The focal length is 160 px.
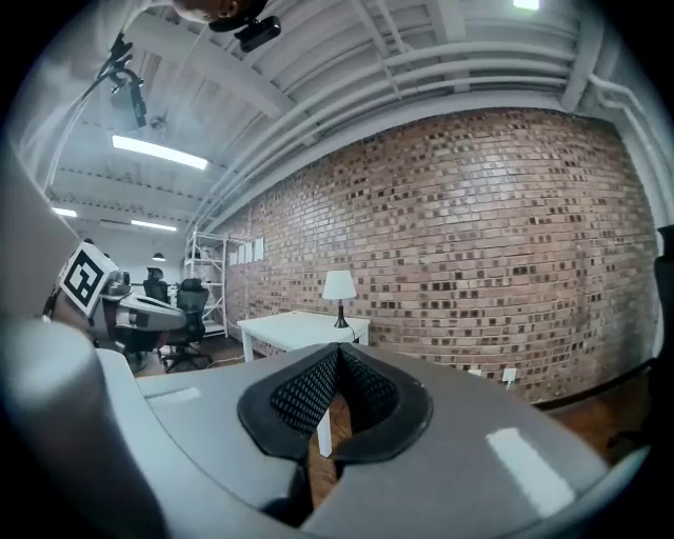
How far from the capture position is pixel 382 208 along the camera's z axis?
1153 mm

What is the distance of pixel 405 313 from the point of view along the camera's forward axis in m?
1.01

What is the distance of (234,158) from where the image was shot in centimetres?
196.8

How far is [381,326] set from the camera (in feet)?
3.58

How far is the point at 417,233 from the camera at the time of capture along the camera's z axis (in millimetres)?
1014

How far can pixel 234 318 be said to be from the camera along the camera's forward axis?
2345mm

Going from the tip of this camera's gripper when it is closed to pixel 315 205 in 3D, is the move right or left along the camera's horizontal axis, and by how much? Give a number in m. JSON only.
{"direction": "left", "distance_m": 0.231}

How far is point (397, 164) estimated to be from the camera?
110.5 centimetres

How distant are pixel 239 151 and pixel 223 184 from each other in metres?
0.75

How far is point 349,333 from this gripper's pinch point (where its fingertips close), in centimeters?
82.7

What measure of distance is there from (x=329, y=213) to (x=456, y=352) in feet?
4.82

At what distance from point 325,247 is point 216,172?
2.56 m

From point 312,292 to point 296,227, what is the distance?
2.298 ft

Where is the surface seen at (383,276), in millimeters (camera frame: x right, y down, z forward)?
(320, 84, 1117)

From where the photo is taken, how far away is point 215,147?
167.7 cm

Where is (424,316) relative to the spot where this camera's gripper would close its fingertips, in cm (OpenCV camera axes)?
(57.0, 28.8, 84.1)

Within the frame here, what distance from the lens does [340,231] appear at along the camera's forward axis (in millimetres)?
1339

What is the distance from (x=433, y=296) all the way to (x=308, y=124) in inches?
71.20

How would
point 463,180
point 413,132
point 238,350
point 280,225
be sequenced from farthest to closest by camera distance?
point 238,350
point 280,225
point 413,132
point 463,180

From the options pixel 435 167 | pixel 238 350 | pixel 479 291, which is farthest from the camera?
pixel 238 350

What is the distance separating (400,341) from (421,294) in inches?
14.38

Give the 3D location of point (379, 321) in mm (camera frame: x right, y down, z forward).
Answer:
(294, 416, 1105)

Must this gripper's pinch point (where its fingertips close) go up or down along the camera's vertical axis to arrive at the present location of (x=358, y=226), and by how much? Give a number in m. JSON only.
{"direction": "up", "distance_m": 0.358}

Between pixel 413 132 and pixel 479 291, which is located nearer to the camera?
pixel 479 291

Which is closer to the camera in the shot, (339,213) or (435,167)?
(435,167)

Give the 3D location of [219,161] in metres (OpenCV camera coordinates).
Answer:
(-1.954, -1.684, 1.955)

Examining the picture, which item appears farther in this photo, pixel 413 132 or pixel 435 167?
pixel 413 132
